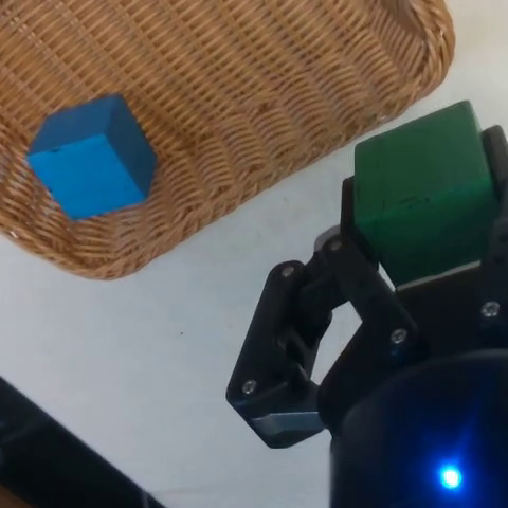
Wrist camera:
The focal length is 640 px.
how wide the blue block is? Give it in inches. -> Probably around 2.5 in.
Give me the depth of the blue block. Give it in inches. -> The depth is 14.3 in.
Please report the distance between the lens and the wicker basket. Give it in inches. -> It's about 15.9 in away.
